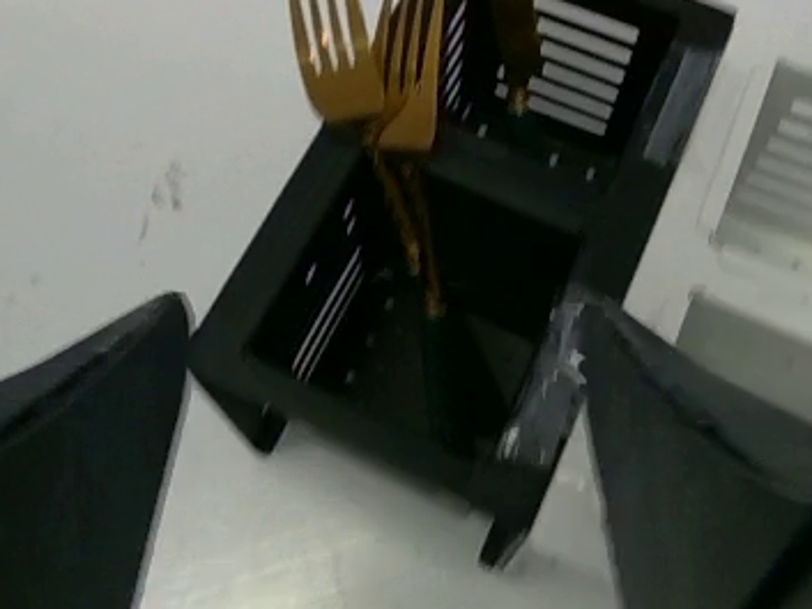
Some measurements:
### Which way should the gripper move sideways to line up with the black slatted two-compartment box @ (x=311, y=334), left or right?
left

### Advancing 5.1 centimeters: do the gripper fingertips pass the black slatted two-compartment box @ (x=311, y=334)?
no

